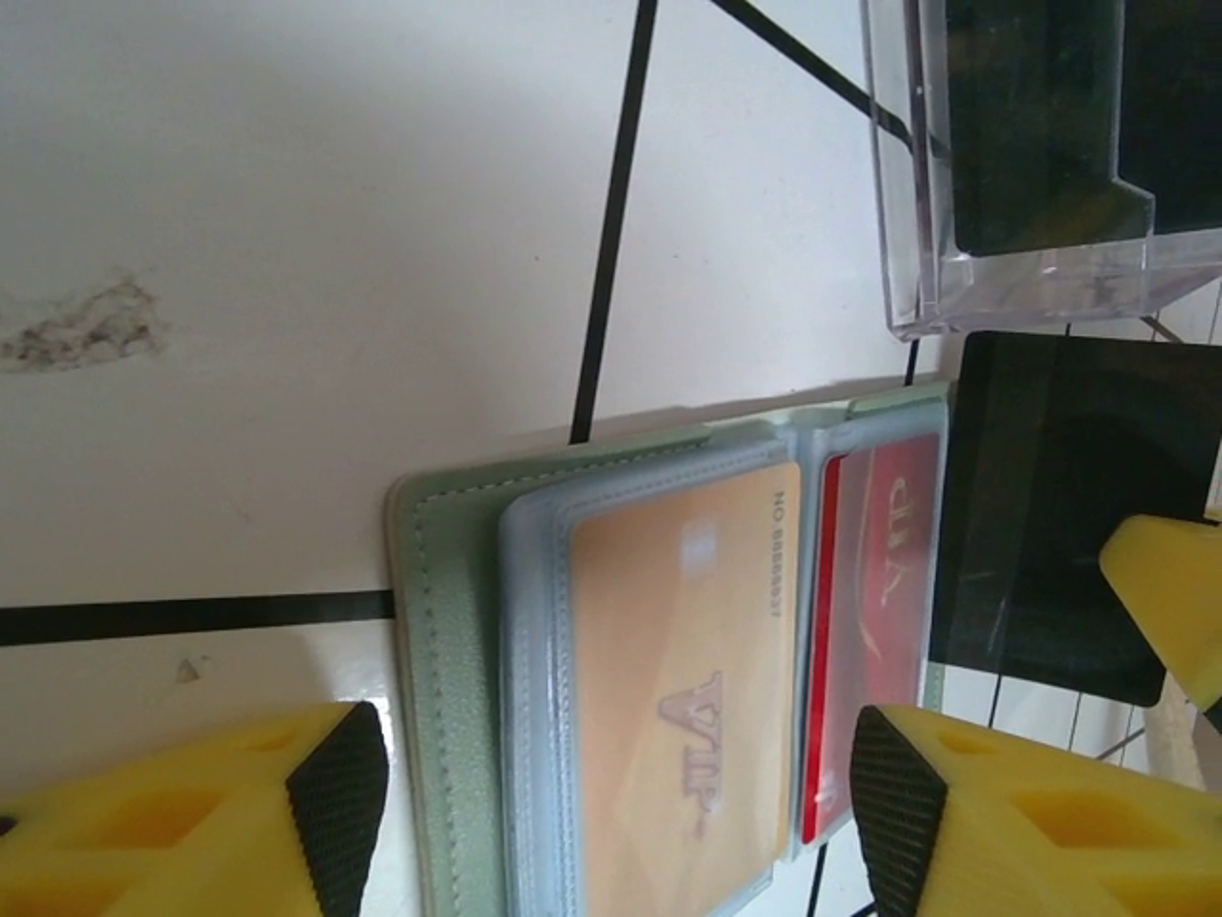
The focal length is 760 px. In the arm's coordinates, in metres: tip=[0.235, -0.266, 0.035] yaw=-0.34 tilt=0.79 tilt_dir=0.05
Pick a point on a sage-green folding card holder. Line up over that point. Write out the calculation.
Sage-green folding card holder: pixel (443, 650)
Going straight down, the gripper lands at: (518, 679)
Offset right in the image ≈ -0.010 m
Offset up in the image ≈ 0.006 m
Image right, in the arm's axes = (cos(yaw), sin(yaw)) = (cos(-0.34), sin(-0.34)) = (0.943, -0.333)
Image up, in the arm's axes = (-sin(yaw), cos(yaw)) = (0.333, 0.943)
Move = offset right × image right + offset up × image up = -0.010 × (0.943, -0.333) + 0.006 × (0.333, 0.943) = (-0.007, 0.009) m
Target = tip + move = (0.235, -0.266) + (-0.007, 0.009) = (0.228, -0.257) m
Length of the move = √((-0.007)² + 0.009²) = 0.011 m
Lined up before moving (within 0.02 m)? 0.011 < 0.02, so yes
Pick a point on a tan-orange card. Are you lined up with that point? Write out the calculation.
Tan-orange card: pixel (678, 650)
Going straight down, the gripper lands at: (518, 679)
Offset right in the image ≈ 0.031 m
Offset up in the image ≈ -0.004 m
Image right, in the arm's axes = (cos(yaw), sin(yaw)) = (cos(-0.34), sin(-0.34)) = (0.943, -0.333)
Image up, in the arm's axes = (-sin(yaw), cos(yaw)) = (0.333, 0.943)
Move = offset right × image right + offset up × image up = 0.031 × (0.943, -0.333) + (-0.004) × (0.333, 0.943) = (0.028, -0.014) m
Target = tip + move = (0.235, -0.266) + (0.028, -0.014) = (0.263, -0.280) m
Length of the move = √(0.028² + (-0.014)²) = 0.031 m
Lined up (within 0.02 m)? 0.031 ≥ 0.02, so no
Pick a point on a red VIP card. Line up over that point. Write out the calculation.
Red VIP card: pixel (894, 574)
Going straight down, the gripper lands at: (518, 679)
Offset right in the image ≈ 0.104 m
Offset up in the image ≈ -0.007 m, after correcting for the viewing angle (in raw pixels, the point is above the landing spot)
Image right, in the arm's axes = (cos(yaw), sin(yaw)) = (cos(-0.34), sin(-0.34)) = (0.943, -0.333)
Image up, in the arm's axes = (-sin(yaw), cos(yaw)) = (0.333, 0.943)
Move = offset right × image right + offset up × image up = 0.104 × (0.943, -0.333) + (-0.007) × (0.333, 0.943) = (0.096, -0.041) m
Target = tip + move = (0.235, -0.266) + (0.096, -0.041) = (0.331, -0.307) m
Length of the move = √(0.096² + (-0.041)²) = 0.104 m
Lined up before moving (within 0.02 m)? 0.104 ≥ 0.02, so no
